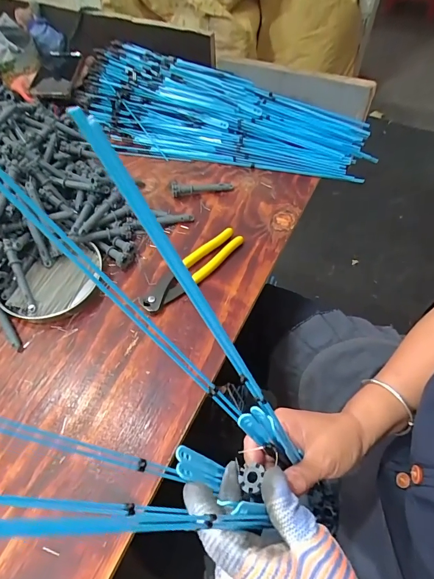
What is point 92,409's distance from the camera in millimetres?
381

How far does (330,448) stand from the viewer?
29.5 centimetres

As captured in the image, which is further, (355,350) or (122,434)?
(355,350)

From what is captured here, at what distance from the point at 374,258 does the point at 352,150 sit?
2.941ft

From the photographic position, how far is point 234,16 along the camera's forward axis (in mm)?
1174

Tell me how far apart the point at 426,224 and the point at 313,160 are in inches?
44.72

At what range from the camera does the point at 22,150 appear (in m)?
0.494

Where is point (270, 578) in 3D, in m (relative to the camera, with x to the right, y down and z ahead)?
(0.032, 0.173, 0.211)

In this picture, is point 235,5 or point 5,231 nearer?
point 5,231

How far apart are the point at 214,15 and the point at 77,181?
1.069 m

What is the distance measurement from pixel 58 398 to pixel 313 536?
286mm

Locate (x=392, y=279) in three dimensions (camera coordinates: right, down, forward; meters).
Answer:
(0.652, -0.037, 1.310)

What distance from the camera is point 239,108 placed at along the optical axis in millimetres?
587

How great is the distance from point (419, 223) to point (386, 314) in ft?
1.690

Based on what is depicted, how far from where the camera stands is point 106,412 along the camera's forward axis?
14.95 inches

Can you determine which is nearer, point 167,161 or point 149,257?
point 149,257

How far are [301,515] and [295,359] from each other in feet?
1.008

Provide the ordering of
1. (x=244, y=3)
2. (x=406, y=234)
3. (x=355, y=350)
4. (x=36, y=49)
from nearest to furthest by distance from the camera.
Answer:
(x=355, y=350) < (x=36, y=49) < (x=244, y=3) < (x=406, y=234)

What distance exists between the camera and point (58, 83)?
32.00 inches

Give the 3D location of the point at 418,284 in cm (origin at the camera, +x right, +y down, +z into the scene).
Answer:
(73.8, -1.7, 129.4)

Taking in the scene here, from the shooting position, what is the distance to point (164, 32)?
66.8cm

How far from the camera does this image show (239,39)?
1.262 metres

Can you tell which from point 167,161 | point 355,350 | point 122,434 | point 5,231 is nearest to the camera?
point 122,434
